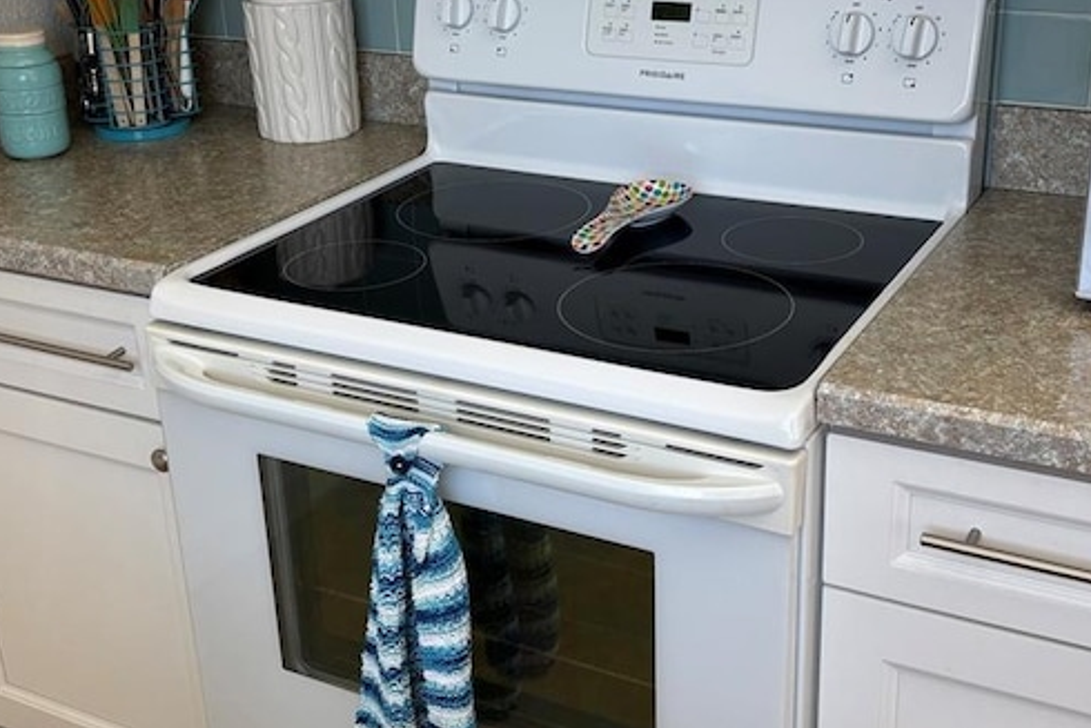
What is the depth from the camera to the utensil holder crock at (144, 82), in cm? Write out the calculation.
Edge pixels: (77, 82), (196, 82)
Physical span across the line of sight ≈ 17.5 cm
Apparent span = 196 - 77 = 119 px
Focal length ≈ 1460 px
Depth = focal length * physical span / apparent span = 1460 * 17.5 / 119 = 214.7 cm
